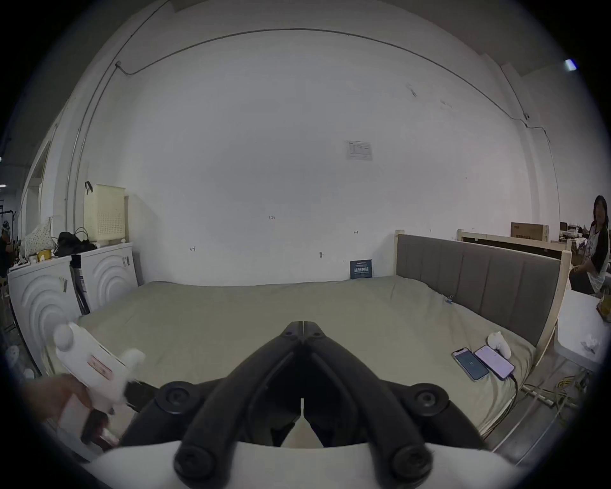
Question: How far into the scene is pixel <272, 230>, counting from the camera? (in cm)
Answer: 124.1

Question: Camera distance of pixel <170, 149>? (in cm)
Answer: 110.2

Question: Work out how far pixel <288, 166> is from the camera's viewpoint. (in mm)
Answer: 1206

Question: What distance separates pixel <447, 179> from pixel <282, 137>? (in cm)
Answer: 155.2

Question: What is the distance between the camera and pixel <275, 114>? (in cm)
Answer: 115.1

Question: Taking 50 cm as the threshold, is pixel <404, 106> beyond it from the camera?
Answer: Yes.

